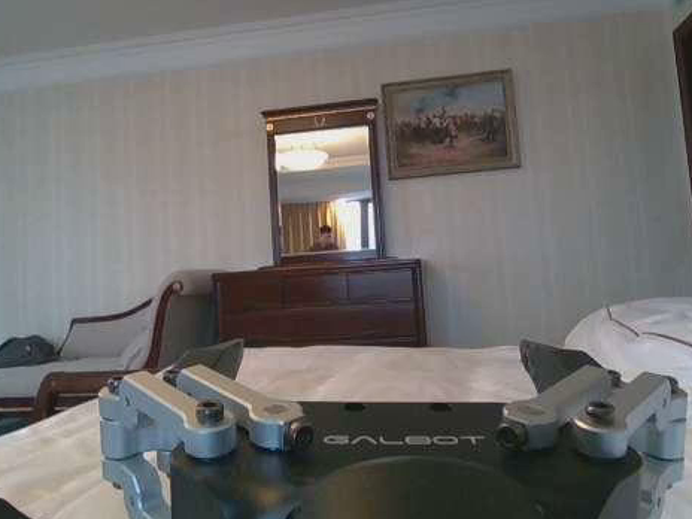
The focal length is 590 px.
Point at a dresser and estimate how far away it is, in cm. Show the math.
Pixel: (354, 302)
Opposite edges: (216, 302), (422, 302)
Size in pixels = 422 - 216 = 206 px
Real size ~ 110.2 cm
Distance = focal length * real size / size in pixels = 590 * 110.2 / 206 = 315.6 cm
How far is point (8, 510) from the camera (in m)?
0.510
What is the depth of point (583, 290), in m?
3.264
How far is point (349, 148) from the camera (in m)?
3.522
